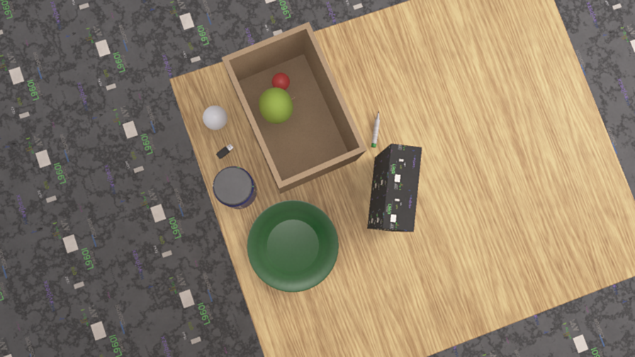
1. depth of the ball at (281,81)
Give it in m. Roughly is fine. Number only.
1.3
2. Which one's nearer, the box at (395,188) or the USB stick at (224,151)?
box
3. what depth is point (236,297) at
Give it in m. Roughly is fine. Number only.
2.0
